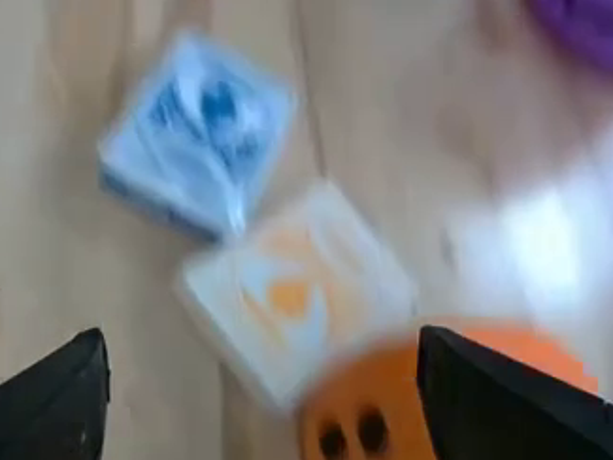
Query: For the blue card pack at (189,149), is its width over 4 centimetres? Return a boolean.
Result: True
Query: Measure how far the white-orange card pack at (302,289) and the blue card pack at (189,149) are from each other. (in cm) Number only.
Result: 7.7
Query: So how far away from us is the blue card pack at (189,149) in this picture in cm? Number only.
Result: 26.6
